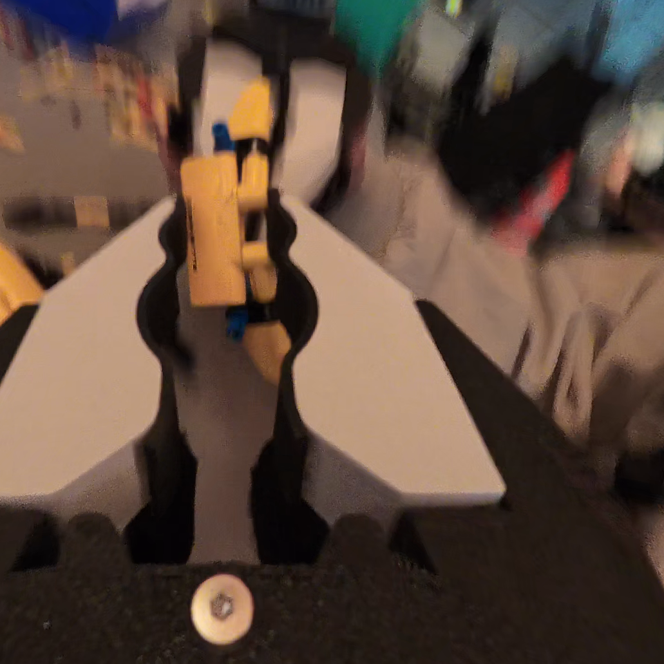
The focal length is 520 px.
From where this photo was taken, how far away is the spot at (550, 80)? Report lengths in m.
The estimated depth of the spot at (550, 80) from the camera is 1.392m.
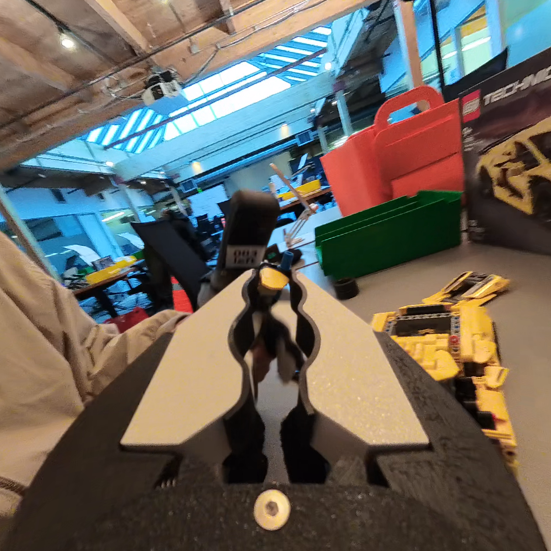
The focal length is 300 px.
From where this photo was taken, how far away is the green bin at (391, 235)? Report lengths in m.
The estimated depth of the green bin at (391, 235) from the camera is 0.602m.
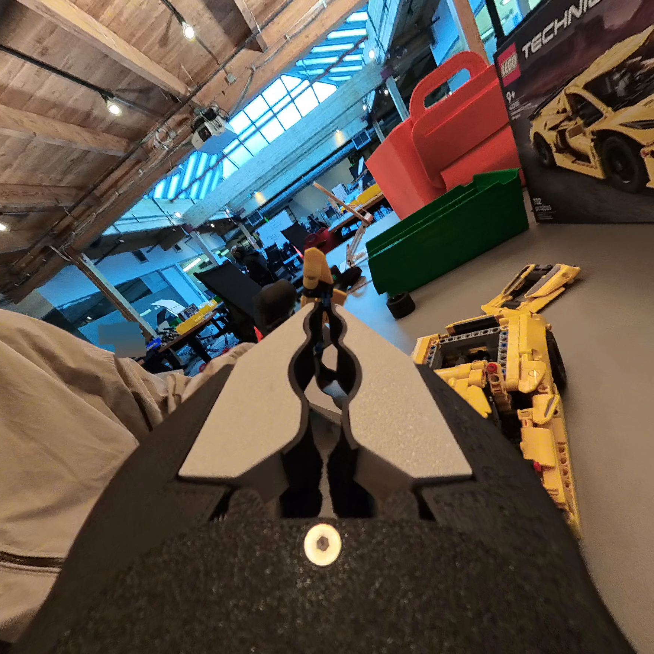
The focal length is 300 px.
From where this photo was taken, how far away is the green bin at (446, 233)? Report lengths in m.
The estimated depth of the green bin at (446, 233) from the camera is 0.538m.
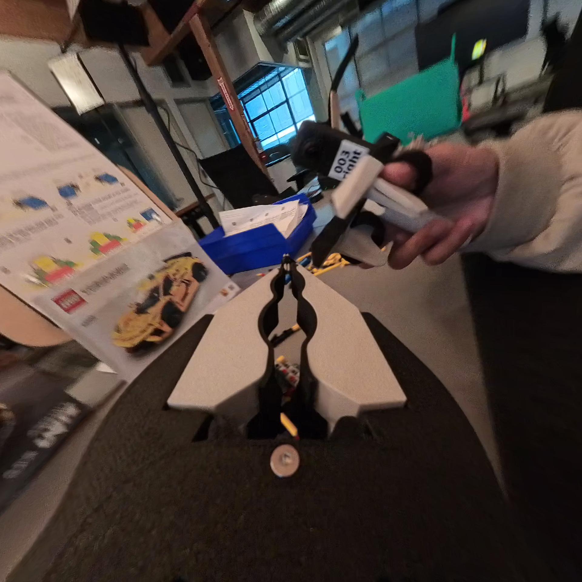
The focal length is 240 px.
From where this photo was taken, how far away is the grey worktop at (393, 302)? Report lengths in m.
The estimated depth of the grey worktop at (393, 302) from the camera is 0.319m.
